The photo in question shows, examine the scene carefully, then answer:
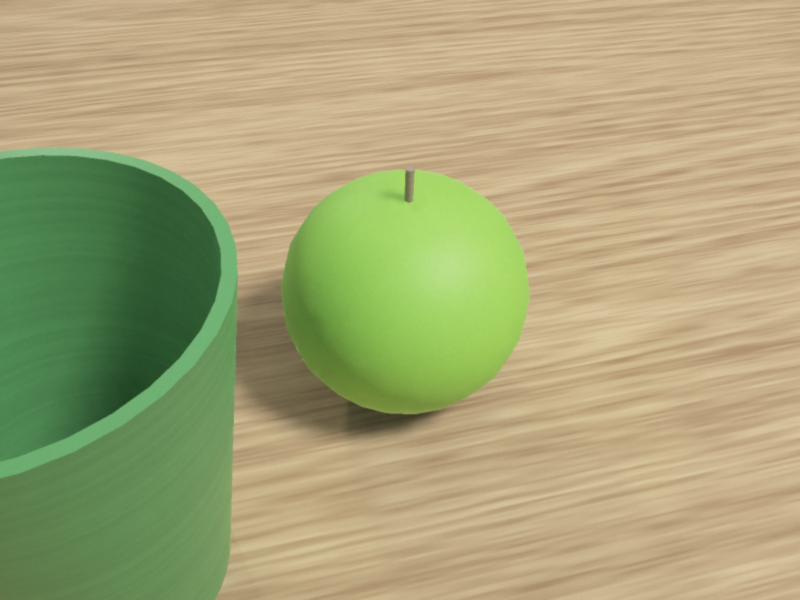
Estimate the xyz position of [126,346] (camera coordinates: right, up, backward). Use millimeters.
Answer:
(-69, -12, -206)

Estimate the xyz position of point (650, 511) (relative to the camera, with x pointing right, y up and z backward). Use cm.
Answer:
(7.1, -6.0, -22.9)

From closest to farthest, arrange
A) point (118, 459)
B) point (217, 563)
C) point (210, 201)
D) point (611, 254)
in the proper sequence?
1. point (118, 459)
2. point (210, 201)
3. point (217, 563)
4. point (611, 254)

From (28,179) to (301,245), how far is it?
0.237ft

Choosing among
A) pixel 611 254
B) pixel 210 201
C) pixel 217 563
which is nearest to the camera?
pixel 210 201

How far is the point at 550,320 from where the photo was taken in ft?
0.929

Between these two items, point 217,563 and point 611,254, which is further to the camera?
point 611,254

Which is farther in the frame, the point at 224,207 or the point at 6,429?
the point at 224,207

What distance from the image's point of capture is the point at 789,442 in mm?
248

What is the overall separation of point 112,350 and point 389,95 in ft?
0.742

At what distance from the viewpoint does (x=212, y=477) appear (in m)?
0.166

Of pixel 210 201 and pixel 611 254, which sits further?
pixel 611 254

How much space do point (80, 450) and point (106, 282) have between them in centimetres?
8.1

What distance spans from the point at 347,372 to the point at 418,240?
0.041 meters

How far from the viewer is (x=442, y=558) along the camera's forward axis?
21.7 cm

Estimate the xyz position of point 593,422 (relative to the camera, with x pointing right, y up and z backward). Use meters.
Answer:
(0.060, -0.038, -0.251)

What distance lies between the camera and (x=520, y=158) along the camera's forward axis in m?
0.355

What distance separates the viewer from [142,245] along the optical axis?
185mm

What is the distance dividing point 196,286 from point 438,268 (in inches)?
2.46

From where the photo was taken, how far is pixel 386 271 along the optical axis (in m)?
0.207

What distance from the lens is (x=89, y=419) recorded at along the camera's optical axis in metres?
0.220

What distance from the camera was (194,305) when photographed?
0.600ft

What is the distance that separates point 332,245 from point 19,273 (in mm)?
76
